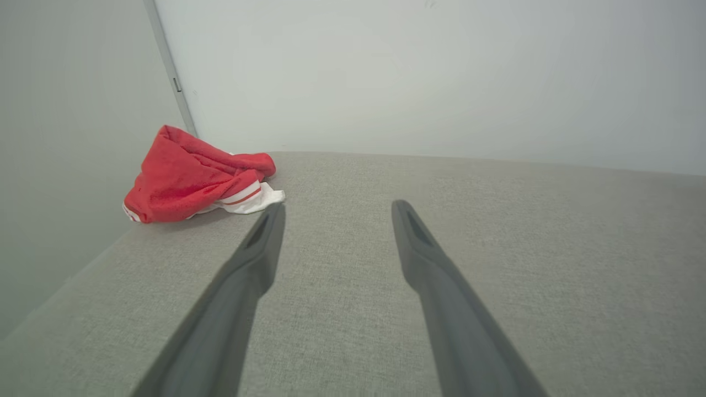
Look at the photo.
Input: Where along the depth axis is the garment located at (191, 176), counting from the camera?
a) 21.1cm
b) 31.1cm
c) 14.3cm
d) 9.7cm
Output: b) 31.1cm
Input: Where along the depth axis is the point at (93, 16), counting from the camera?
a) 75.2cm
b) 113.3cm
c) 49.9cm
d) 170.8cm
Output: c) 49.9cm
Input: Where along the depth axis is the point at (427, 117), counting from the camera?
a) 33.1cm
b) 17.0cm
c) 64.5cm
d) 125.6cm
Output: c) 64.5cm
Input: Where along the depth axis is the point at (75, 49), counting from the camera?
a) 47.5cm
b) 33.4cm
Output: a) 47.5cm
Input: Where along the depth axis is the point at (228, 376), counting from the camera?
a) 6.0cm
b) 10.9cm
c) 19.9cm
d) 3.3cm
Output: a) 6.0cm
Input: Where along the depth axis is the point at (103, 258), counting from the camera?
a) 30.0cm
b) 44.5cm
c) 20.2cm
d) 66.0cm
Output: a) 30.0cm
